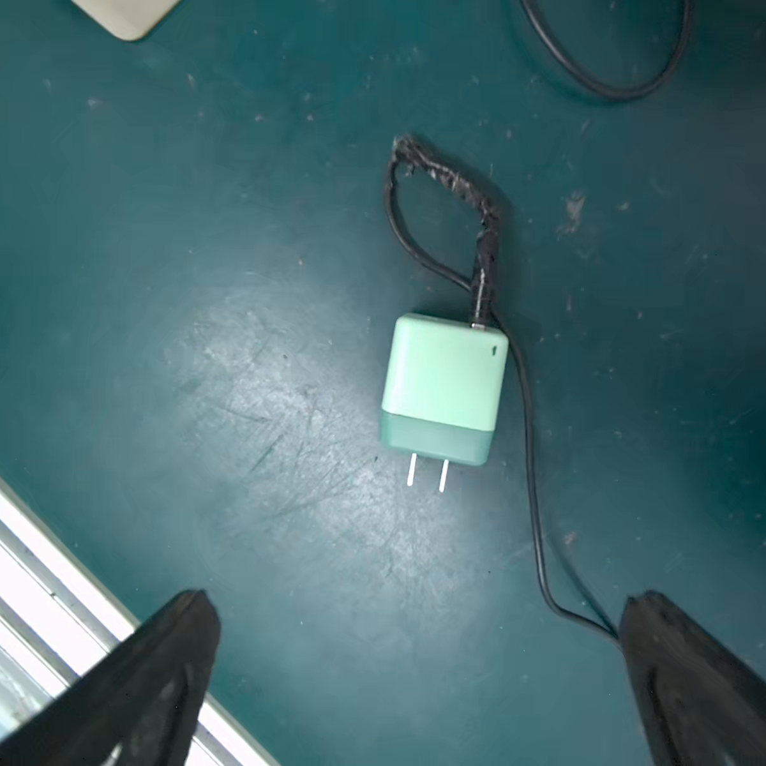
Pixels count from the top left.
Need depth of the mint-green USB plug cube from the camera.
approx. 15.2 centimeters
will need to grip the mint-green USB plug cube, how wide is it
approx. 4.1 centimeters
